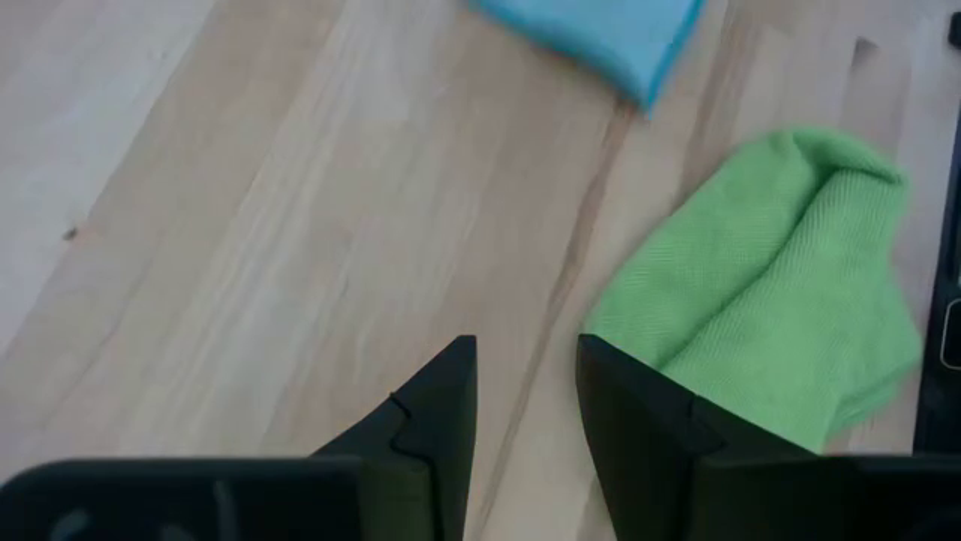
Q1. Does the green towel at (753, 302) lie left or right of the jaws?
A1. right

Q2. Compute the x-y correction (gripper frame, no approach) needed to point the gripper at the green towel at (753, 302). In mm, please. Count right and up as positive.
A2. 116, -35

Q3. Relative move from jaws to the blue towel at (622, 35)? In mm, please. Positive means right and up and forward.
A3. 63, 88, 191

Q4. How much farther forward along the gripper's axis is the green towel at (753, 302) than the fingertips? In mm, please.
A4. 114

